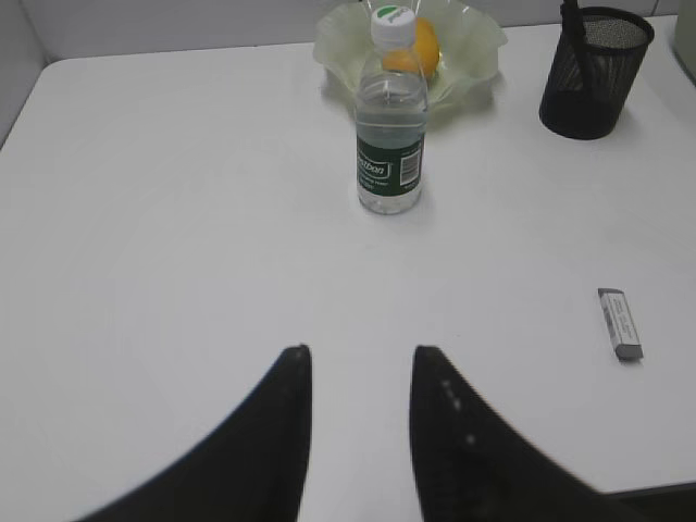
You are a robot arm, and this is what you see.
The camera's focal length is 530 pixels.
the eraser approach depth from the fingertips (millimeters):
263
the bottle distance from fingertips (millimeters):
321
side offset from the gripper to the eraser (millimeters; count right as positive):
+196
